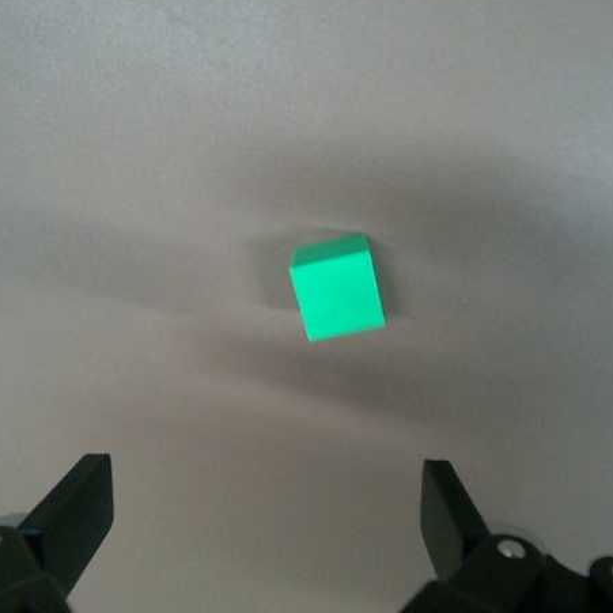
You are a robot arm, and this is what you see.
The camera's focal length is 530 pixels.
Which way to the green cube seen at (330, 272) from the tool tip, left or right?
right

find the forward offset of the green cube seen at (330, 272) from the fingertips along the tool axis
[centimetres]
roughly 5.7 centimetres

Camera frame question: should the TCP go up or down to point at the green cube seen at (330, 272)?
up

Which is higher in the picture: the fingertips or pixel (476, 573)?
the fingertips

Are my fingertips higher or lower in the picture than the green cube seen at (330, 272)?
lower

